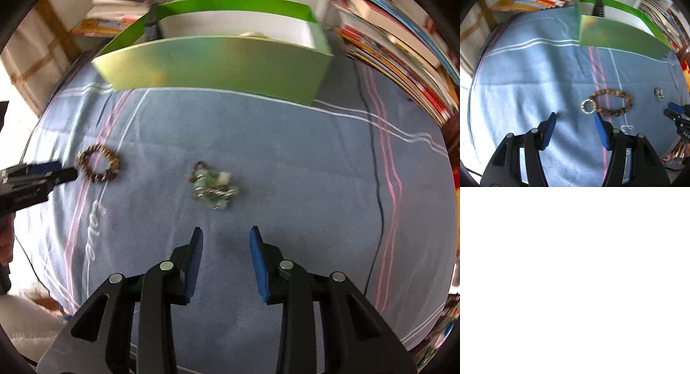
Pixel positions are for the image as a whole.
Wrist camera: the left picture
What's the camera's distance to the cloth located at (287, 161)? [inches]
It's roughly 6 inches from the lens.
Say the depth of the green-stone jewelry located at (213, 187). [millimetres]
Close to 141 millimetres.
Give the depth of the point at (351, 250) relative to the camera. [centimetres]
Depth: 12 centimetres.
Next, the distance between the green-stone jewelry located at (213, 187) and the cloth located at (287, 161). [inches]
~3 inches
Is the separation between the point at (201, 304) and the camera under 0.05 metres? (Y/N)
N
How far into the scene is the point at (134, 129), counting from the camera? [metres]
Depth: 0.18 metres.
